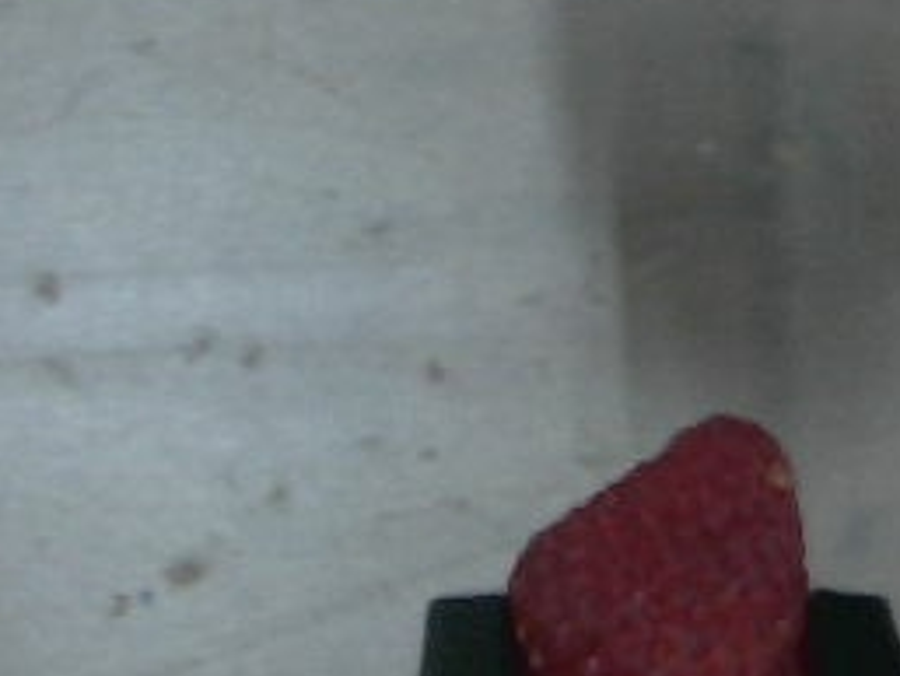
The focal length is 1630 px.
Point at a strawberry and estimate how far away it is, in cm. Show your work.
Pixel: (663, 597)
Opposite edges: (516, 633), (803, 633)
Span in the image = 803 - 516 = 287 px
Actual span ~ 2.5 cm
Depth = focal length * actual span / span in the image = 1630 * 2.5 / 287 = 14.2 cm
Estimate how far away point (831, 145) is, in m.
0.19
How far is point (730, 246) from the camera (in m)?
0.19
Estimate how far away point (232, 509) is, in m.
0.20
